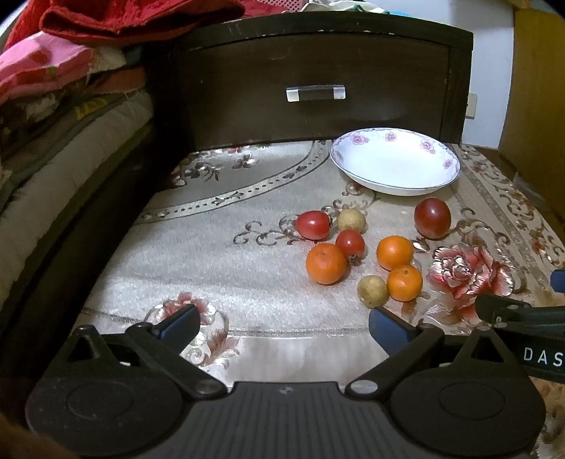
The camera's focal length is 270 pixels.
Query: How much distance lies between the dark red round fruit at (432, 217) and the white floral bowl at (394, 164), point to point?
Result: 14.5 centimetres.
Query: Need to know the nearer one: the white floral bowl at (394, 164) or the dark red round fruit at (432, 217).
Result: The dark red round fruit.
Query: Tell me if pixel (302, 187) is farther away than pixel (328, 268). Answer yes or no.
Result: Yes.
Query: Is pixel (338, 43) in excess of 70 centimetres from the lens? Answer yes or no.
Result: No.
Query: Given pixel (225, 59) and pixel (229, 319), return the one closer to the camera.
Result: Pixel (229, 319).
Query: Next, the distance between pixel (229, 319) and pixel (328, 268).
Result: 9.2 centimetres.
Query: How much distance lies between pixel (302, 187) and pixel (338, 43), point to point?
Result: 23.0 centimetres.
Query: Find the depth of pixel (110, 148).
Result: 30.5 centimetres.
